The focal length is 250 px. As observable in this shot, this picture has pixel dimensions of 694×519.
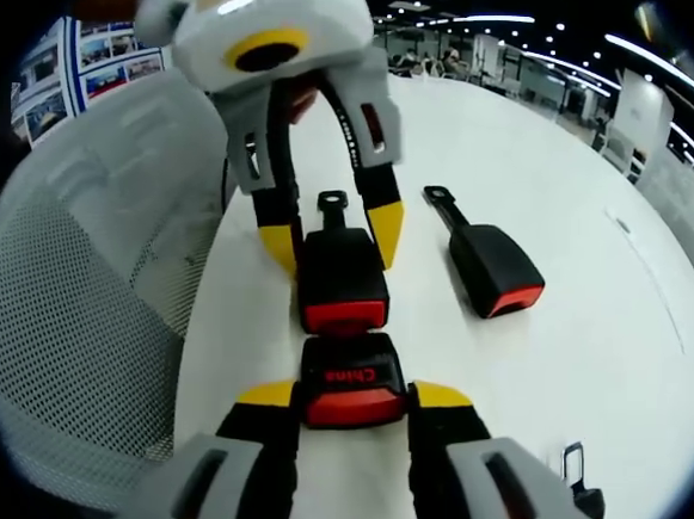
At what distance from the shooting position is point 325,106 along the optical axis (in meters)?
0.545

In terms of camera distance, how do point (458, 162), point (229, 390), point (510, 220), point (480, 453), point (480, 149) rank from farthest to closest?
point (480, 149)
point (458, 162)
point (510, 220)
point (229, 390)
point (480, 453)

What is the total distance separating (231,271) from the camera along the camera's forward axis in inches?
7.28

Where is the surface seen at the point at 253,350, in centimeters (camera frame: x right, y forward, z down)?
(-5.7, 14.1, 5.5)

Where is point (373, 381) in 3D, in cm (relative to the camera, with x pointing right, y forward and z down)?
(1.2, 10.2, 5.4)

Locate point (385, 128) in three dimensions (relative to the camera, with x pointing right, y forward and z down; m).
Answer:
(0.020, 0.121, -0.070)

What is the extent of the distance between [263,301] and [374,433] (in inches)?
4.37

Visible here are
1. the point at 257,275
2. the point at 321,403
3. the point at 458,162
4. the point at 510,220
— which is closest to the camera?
the point at 321,403

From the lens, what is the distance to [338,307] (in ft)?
0.433

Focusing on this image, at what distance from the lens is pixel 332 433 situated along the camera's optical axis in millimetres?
108

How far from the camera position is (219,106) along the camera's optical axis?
0.107 meters

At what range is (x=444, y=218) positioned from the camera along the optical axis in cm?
21.7

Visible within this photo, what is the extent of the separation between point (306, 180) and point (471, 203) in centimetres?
18.3

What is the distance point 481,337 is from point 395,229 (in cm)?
8.9

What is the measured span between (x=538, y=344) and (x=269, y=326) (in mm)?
186

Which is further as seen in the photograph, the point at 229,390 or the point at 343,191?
the point at 343,191

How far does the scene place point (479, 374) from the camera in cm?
12.5

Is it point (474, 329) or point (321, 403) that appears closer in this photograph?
point (321, 403)

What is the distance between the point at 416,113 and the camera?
489 mm

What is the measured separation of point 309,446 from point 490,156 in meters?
0.429

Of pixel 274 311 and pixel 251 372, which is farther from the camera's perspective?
pixel 274 311

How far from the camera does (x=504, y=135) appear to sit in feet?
1.423

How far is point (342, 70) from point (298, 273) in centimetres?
12.4
